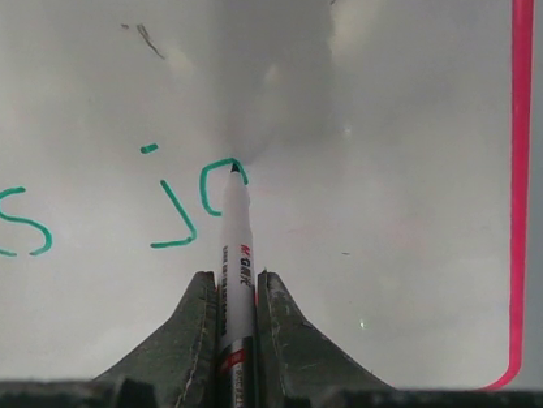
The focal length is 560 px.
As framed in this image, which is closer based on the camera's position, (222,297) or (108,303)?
(222,297)

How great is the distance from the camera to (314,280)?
0.763ft

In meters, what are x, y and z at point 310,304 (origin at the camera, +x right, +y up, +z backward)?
(0.016, -0.043, -0.242)

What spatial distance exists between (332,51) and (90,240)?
115 mm

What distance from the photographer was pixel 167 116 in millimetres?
182

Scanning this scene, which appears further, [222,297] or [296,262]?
[296,262]

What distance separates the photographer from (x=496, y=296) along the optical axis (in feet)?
0.80

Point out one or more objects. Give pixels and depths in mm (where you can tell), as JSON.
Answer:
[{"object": "white marker", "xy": [238, 231]}, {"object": "board", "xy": [416, 101], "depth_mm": 182}]

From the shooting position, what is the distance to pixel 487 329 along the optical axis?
0.26m

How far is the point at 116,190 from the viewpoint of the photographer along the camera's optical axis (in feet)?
0.66

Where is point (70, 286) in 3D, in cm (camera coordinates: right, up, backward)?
(-8.4, -3.4, -22.9)

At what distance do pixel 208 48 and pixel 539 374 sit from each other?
257 mm

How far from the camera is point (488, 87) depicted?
180 millimetres

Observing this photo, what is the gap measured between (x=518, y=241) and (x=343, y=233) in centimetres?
6.9

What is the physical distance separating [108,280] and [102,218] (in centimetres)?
3.4

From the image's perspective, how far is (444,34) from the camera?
0.17m

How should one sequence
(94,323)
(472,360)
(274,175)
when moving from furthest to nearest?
(472,360) → (94,323) → (274,175)

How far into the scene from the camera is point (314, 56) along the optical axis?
0.563 ft
